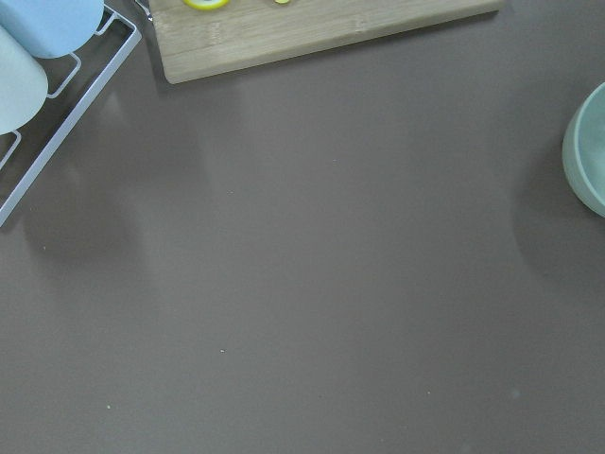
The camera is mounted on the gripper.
> The surface at [122, 213] is how far from the camera, in cm? Roughly is fine.
40
> Tell me the distance between the surface at [165, 237] and the surface at [122, 213]. Report lengths in cm. Roughly is fine.
5
> Tell me how far it is between the surface at [433, 291] and the surface at [113, 203]. Report lengths in cm. Roughly is fine.
30
> The surface at [312, 303] and the surface at [324, 144]: distance, in cm? Roughly is fine.
15
> Determine whether the surface at [165, 237] is located at a distance greater than 20 cm from the camera. Return a boolean.
True
> What's the z-distance of the surface at [113, 203] from the camera, in cm? Roughly is fine.
40
